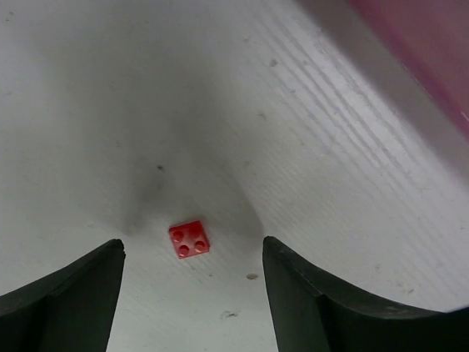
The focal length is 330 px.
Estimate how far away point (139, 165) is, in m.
0.145
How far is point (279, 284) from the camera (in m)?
0.115
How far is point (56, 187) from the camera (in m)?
0.151
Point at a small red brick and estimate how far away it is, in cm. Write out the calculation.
Pixel: (188, 238)
Endpoints: (173, 243), (206, 234)
Apparent size = √((206 - 173)² + (243 - 234)²) = 34 px
True size ≈ 1.6 cm
Depth = focal length · true size / apparent size = 330 · 1.6 / 34 = 15.5 cm
